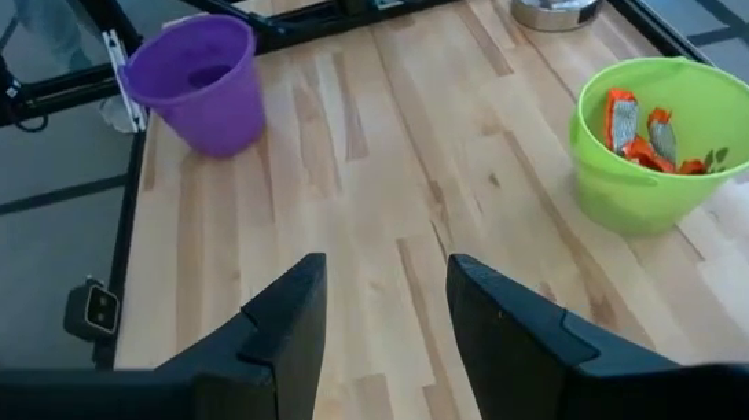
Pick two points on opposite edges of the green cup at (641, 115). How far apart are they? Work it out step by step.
Actual size ≈ 14.8 cm
Edges: (606, 69), (706, 198)
Apparent size = √((706 − 606)² + (198 − 69)²) = 163 px
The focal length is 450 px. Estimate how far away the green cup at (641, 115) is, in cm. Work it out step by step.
Distance from the camera = focal length × actual size ÷ apparent size = 450 × 14.8 ÷ 163 = 40.9 cm
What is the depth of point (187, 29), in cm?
59.1
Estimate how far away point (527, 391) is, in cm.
7.1
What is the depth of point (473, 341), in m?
0.088
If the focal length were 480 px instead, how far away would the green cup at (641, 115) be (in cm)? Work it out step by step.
Distance from the camera = focal length × actual size ÷ apparent size = 480 × 14.8 ÷ 163 = 43.6 cm
